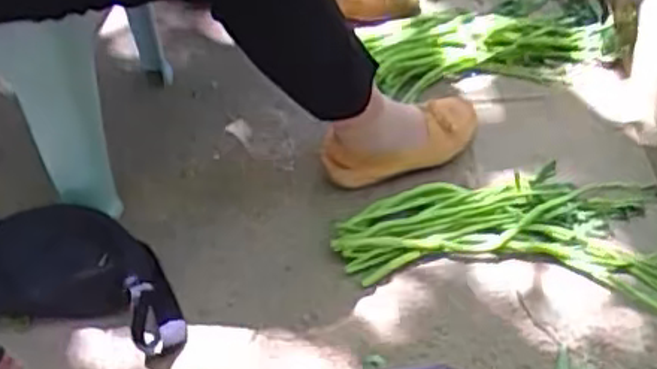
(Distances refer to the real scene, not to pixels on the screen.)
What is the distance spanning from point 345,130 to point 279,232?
15.8 centimetres

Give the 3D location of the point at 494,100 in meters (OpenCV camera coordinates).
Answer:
(0.258, -0.130, 1.310)

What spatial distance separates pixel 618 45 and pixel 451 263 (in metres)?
0.503

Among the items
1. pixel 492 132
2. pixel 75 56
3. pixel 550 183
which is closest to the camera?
pixel 75 56

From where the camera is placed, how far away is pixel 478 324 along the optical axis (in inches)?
39.44

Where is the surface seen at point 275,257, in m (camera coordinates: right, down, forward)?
(-0.068, 0.093, 1.069)

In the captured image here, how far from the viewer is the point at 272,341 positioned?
1002mm

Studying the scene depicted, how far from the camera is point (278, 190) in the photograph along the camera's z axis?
3.724ft

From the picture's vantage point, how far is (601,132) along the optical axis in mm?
1255

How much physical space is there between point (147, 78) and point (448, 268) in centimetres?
56.1

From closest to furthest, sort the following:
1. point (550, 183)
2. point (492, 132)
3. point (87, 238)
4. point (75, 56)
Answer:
point (75, 56)
point (87, 238)
point (550, 183)
point (492, 132)

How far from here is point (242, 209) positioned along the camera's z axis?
3.668 feet

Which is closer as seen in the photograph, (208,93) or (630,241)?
(630,241)

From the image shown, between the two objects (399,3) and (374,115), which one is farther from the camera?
(399,3)

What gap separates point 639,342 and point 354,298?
330 mm

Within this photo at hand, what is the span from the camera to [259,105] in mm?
1235

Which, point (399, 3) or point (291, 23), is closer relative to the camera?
point (291, 23)

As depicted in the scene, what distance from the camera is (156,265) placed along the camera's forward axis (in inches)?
40.07

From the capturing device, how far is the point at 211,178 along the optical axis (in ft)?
3.738

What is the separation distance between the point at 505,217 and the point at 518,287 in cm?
9.7

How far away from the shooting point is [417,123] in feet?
3.725

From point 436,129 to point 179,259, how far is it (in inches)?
15.18

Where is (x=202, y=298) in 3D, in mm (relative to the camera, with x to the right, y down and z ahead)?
(-156, 140, 1038)
